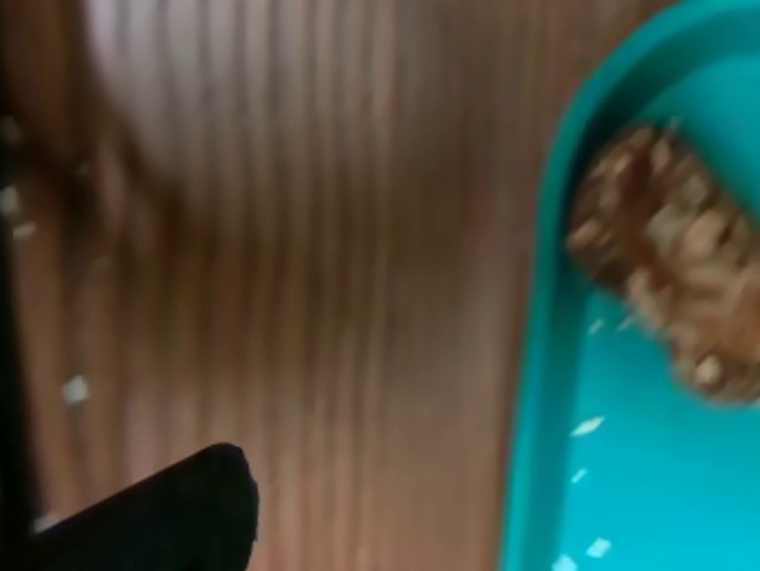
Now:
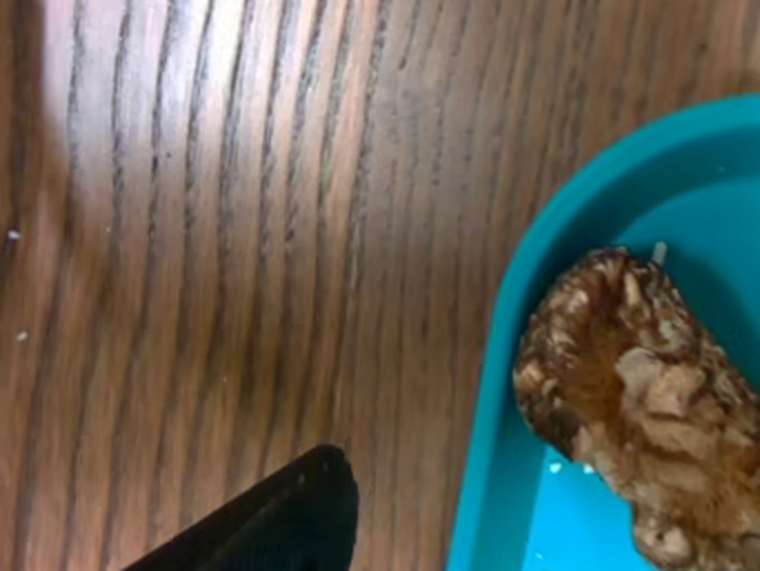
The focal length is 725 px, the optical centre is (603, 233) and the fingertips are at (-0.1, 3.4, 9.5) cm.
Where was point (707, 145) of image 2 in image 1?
[707, 28]
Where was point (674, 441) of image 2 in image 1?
[705, 279]
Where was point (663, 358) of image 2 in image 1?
[690, 211]
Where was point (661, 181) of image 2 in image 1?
[671, 63]
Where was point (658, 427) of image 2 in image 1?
[691, 269]
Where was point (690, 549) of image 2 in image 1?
[722, 372]
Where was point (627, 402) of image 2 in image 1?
[663, 250]
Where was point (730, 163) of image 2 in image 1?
[727, 42]
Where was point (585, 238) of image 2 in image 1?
[612, 118]
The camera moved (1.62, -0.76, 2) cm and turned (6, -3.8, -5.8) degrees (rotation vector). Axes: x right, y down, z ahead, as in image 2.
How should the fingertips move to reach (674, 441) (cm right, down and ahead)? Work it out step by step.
Match in image 1: (705, 279)
Lens distortion: small
With the camera's turn undone = (705, 279) rotated by (-6, 3.8, 5.8) degrees = (747, 370)
Parallax in x = 747 - 674 = 73 px
Pixels from centre = 747 - 603 = 144 px
Depth = (focal length · move right - pixels from centre · move ahead) / parallax = (725 · 1.62 - 144 · 2) / 73 = (1174.5 - 288) / 73 = 886.5 / 73 = 12.1 cm
Right of the camera = (x - centre x) · depth / focal length = (674 - 603) · 12.1 / 725 = 1.2 cm
Down from the camera = (y - centre y) · depth / focal length = (441 - 233) · 12.1 / 725 = 3.5 cm
Offset = (right, down, depth) - fingertips = (1.2, 3.5, 12.1) - (-0.1, 3.4, 9.5) = (1.3, 0.1, 2.6) cm
Between the fingers? no
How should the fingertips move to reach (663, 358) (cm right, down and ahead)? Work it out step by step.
Match in image 1: (690, 211)
Lens distortion: small
With the camera's turn undone = (690, 211) rotated by (-6, 3.8, 5.8) degrees = (737, 299)
Parallax in x = 737 - 663 = 74 px
Pixels from centre = 737 - 603 = 134 px
Depth = (focal length · move right - pixels from centre · move ahead) / parallax = (725 · 1.62 - 134 · 2) / 74 = (1174.5 - 268) / 74 = 906.5 / 74 = 12.2 cm
Right of the camera = (x - centre x) · depth / focal length = (663 - 603) · 12.2 / 725 = 1.0 cm
Down from the camera = (y - centre y) · depth / focal length = (358 - 233) · 12.2 / 725 = 2.1 cm
Offset = (right, down, depth) - fingertips = (1.0, 2.1, 12.2) - (-0.1, 3.4, 9.5) = (1.1, -1.3, 2.7) cm
Between the fingers? no
